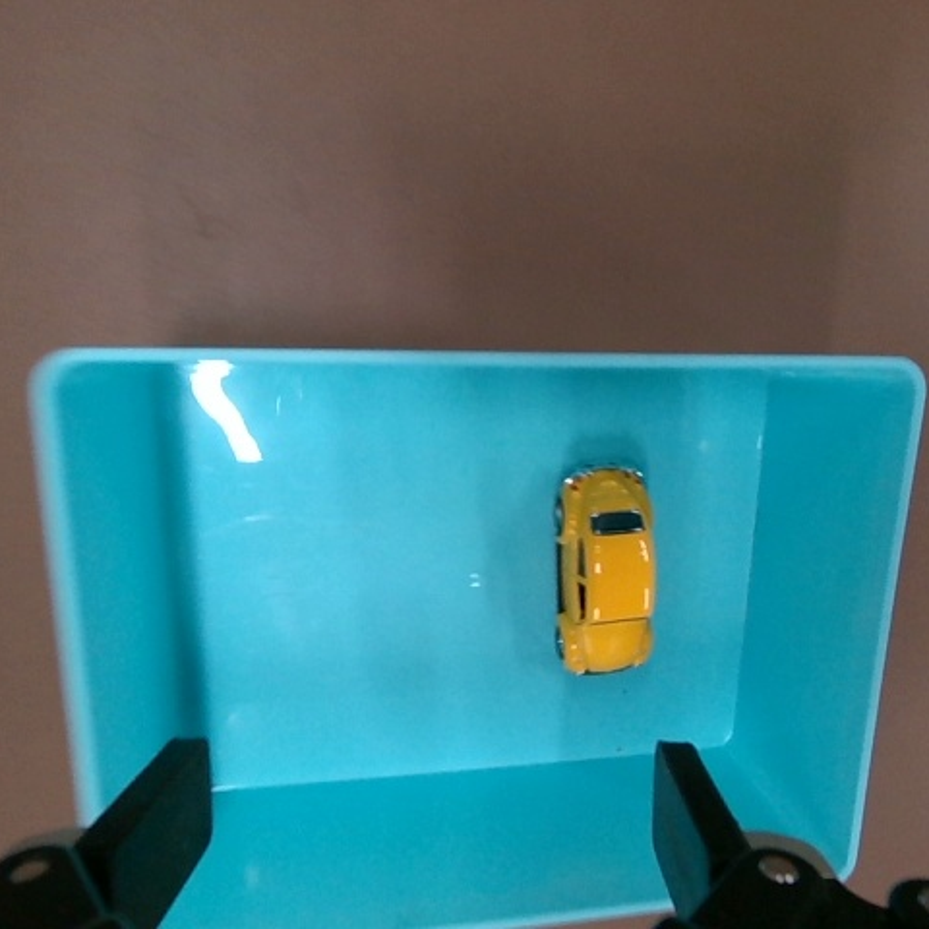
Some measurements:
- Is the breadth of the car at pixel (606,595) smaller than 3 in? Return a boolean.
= true
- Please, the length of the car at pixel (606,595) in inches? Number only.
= 3.7
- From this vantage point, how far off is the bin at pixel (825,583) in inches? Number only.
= 13.4
